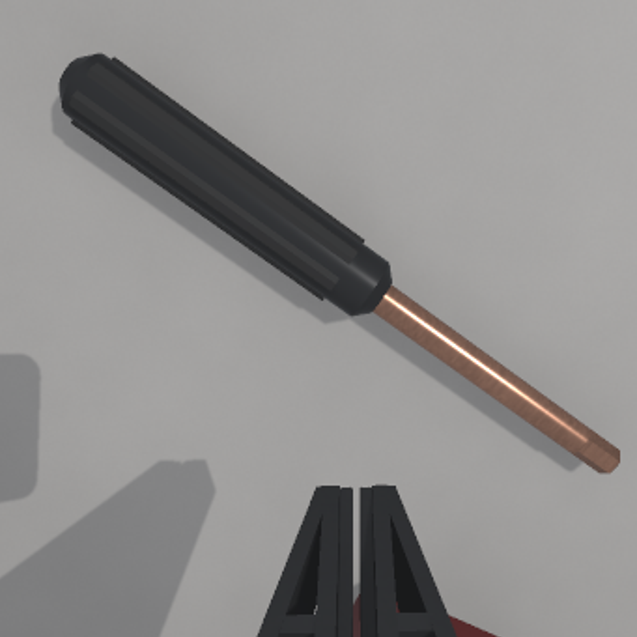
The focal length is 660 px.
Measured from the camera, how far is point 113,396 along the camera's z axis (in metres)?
0.164

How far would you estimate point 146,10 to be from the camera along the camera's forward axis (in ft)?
0.477

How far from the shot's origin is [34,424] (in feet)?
0.548

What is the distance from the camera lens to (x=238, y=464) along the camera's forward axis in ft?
0.539

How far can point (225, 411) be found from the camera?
16.2 centimetres

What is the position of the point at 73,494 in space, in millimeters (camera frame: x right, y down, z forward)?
(-61, 44, 170)

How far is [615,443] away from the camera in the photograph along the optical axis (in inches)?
6.08

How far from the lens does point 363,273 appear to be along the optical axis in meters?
0.137

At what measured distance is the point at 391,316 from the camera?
14.2 centimetres

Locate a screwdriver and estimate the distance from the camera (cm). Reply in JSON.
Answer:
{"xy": [288, 230], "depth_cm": 13.7}
